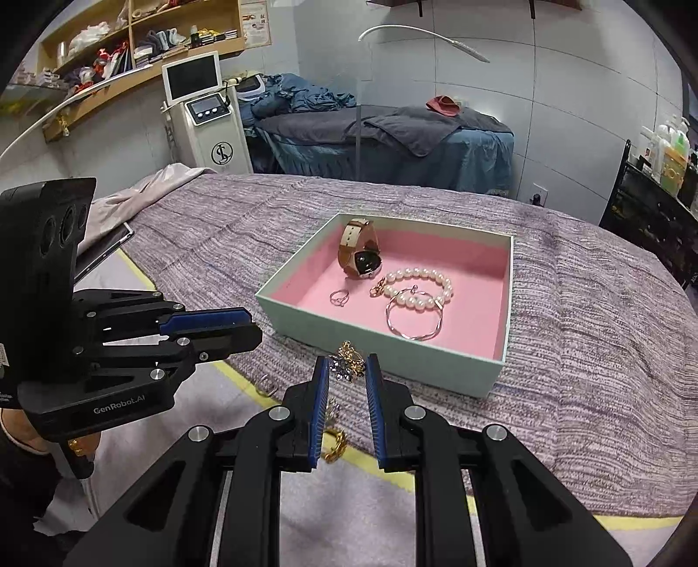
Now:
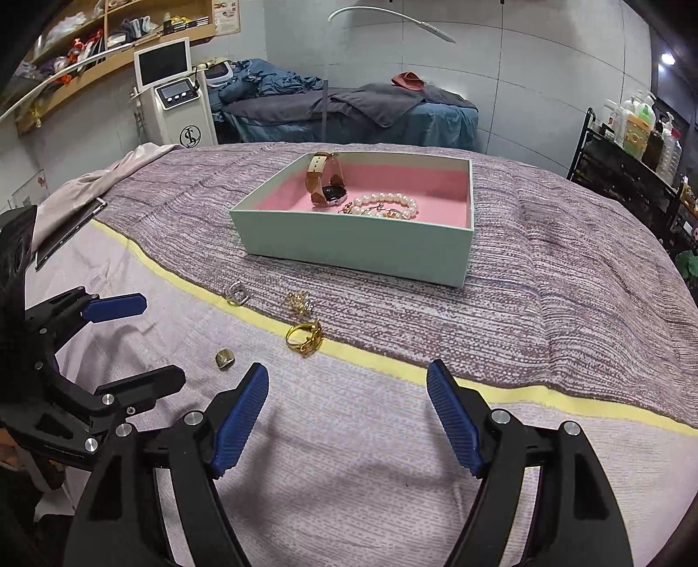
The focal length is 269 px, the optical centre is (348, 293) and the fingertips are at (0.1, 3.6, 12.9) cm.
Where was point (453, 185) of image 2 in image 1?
[491, 259]
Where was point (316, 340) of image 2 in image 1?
[340, 449]
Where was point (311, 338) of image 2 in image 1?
[335, 449]
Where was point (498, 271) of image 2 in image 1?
[524, 377]
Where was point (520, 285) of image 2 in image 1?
[542, 395]
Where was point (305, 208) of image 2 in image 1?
[336, 282]
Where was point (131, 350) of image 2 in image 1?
[162, 422]
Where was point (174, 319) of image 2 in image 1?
[205, 398]
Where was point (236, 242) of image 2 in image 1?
[264, 316]
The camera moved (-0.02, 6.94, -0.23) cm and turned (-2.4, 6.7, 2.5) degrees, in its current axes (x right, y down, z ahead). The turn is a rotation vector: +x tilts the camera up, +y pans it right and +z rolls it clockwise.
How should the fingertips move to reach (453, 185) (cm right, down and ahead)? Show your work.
Match in image 1: (491, 259)
Lens distortion: too large to triangulate
Depth by eye ~ 26.2 cm
Right of the camera ~ 11.5 cm
Down from the camera ~ -11.9 cm
From the fingertips = (right, down, depth) - fingertips = (11.5, -11.9, 26.2) - (0.1, 3.6, 12.9) = (11.4, -15.5, 13.3) cm
Between the fingers? no
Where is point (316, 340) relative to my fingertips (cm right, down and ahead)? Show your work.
Match in image 1: (340, 449)
Lens distortion: too large to triangulate
Depth by eye ~ 16.4 cm
Right of the camera = (x - centre x) * depth / focal length = (316 - 348) * 16.4 / 269 = -2.0 cm
Down from the camera = (y - centre y) * depth / focal length = (340 - 293) * 16.4 / 269 = 2.9 cm
From the fingertips = (right, down, depth) - fingertips = (-2.0, 2.9, 16.4) - (0.1, 3.6, 12.9) = (-2.1, -0.7, 3.5) cm
Between the fingers? no
